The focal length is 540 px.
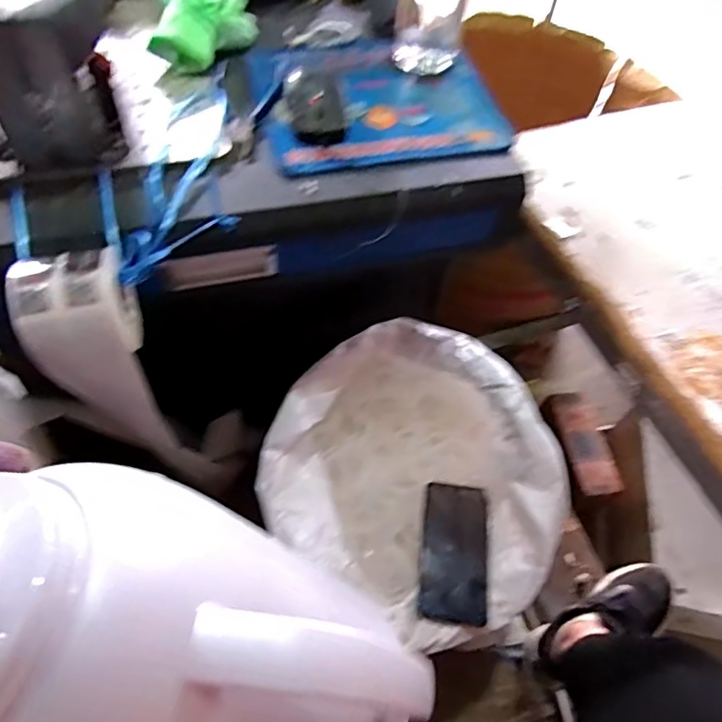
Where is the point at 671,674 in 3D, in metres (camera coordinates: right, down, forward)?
(0.252, 0.255, 0.437)

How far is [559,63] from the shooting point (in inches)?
47.73

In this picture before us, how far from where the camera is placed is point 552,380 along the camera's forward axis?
134.7 centimetres

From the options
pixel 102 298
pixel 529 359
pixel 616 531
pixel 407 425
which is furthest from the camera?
pixel 529 359

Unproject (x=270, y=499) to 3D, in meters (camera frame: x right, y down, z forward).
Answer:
(-0.110, 0.168, 0.652)

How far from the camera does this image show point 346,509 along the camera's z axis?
689mm

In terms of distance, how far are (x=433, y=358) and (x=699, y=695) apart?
43.1 cm

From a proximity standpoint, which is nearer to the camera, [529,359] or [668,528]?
[668,528]

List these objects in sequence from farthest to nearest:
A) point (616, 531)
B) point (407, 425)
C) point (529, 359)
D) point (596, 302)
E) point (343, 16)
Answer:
point (529, 359), point (616, 531), point (407, 425), point (343, 16), point (596, 302)

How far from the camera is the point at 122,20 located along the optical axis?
600 millimetres

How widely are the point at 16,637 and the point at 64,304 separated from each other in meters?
0.303

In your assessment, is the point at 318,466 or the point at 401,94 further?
the point at 318,466

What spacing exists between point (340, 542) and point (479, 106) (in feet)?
1.713

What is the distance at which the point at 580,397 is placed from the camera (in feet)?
3.736

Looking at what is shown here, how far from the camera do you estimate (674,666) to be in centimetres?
43.8

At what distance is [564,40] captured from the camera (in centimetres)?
118.1

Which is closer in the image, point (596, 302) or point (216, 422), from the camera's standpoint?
point (596, 302)

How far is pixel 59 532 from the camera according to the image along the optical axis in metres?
0.192

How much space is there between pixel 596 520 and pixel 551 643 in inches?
16.81

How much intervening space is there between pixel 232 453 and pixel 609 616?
665 millimetres

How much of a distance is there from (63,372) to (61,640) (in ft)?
1.062

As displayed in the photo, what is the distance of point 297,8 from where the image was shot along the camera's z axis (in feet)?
2.207

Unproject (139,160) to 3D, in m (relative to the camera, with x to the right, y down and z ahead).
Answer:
(-0.208, -0.188, 0.506)
